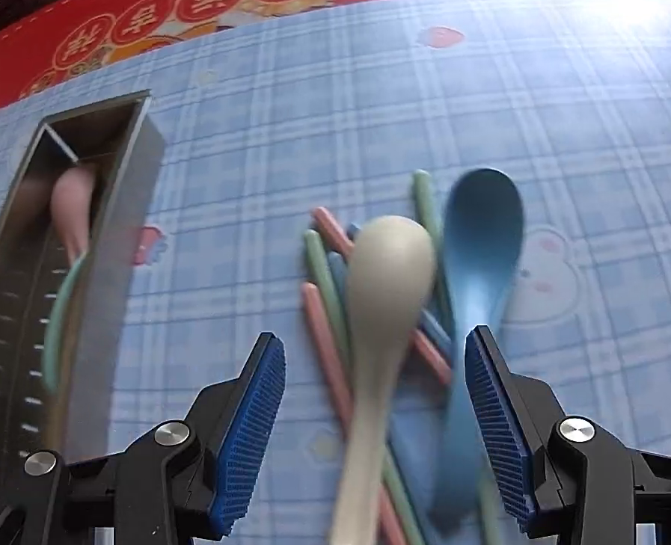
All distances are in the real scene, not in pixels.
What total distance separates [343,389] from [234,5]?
315mm

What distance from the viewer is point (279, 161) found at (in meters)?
0.244

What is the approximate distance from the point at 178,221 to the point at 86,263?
0.205 ft

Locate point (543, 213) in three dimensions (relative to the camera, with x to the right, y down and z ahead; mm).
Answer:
(98, -27, 202)

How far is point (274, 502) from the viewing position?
0.173m

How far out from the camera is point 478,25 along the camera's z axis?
266 mm

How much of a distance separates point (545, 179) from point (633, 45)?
0.146m

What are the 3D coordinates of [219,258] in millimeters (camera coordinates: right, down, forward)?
(-58, -7, 226)

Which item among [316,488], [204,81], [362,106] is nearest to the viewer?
[316,488]

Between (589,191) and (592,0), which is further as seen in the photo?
(592,0)

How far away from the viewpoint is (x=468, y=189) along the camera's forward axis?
19.2 centimetres

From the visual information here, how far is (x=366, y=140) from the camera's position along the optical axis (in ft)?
0.786

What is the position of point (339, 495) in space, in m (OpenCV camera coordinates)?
(0.000, 0.082, 0.157)

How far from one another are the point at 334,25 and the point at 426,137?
12.6 centimetres

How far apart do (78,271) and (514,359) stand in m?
0.217

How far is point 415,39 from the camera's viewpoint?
0.881ft

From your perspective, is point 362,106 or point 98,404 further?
point 362,106

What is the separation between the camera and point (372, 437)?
0.166m

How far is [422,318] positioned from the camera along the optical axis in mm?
184

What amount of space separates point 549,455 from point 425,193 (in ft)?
0.522

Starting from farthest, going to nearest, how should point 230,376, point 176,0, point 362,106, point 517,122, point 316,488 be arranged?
point 176,0
point 362,106
point 517,122
point 230,376
point 316,488

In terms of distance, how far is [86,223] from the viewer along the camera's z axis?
0.240m
